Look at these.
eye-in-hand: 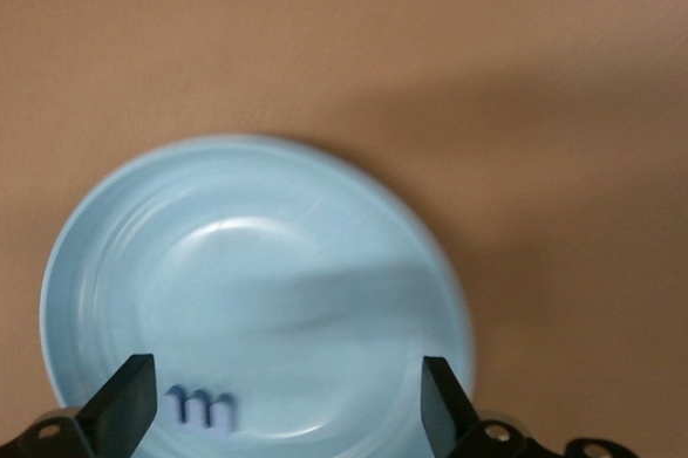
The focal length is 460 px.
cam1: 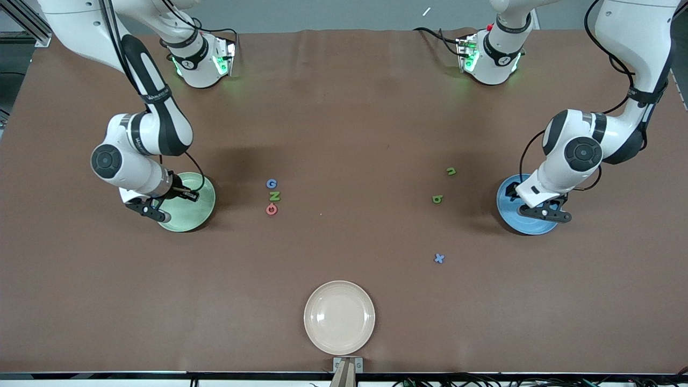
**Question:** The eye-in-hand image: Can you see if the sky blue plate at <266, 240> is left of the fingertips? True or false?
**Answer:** True

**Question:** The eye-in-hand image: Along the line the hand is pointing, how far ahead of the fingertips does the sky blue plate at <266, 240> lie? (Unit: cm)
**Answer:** About 5 centimetres

